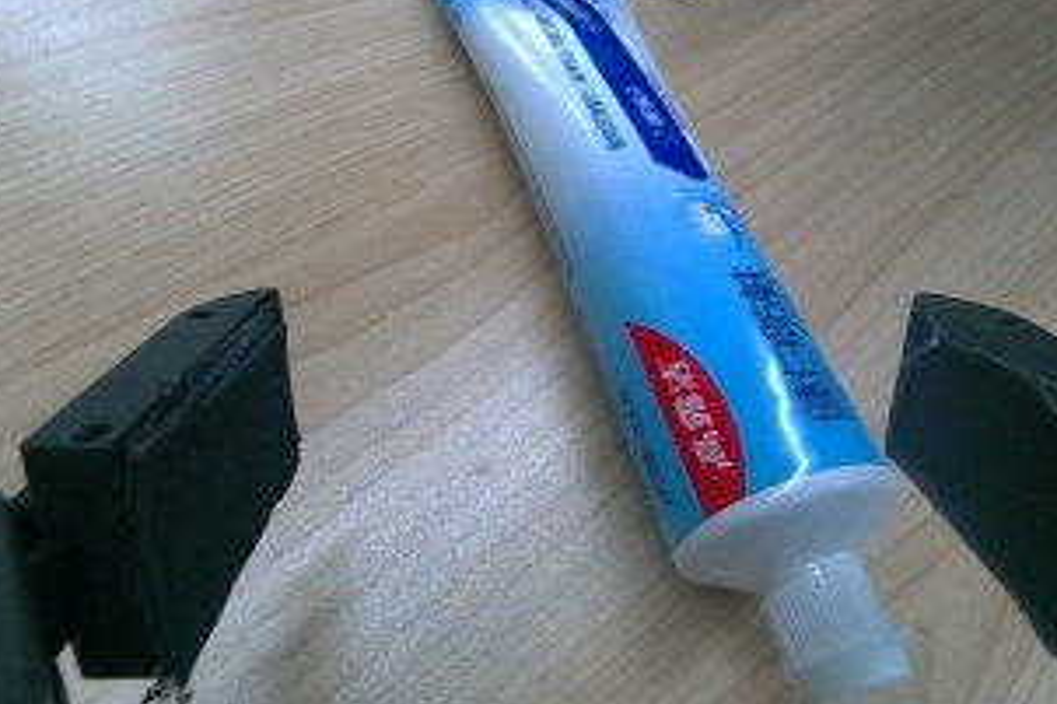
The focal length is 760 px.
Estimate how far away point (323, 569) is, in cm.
12.9
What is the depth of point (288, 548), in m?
0.130
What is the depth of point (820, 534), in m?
0.113
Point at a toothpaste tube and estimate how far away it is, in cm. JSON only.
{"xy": [764, 474], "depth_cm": 11.2}
